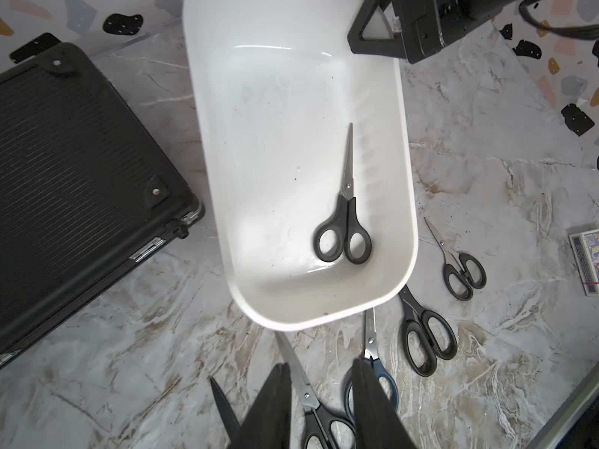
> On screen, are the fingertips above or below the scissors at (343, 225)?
below
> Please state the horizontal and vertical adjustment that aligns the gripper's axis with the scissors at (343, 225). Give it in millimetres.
right: 22 millimetres and down: 34 millimetres
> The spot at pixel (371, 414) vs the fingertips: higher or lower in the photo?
lower
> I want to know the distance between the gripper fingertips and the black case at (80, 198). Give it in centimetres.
27.3 centimetres
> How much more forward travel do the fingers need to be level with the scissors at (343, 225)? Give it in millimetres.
186 millimetres
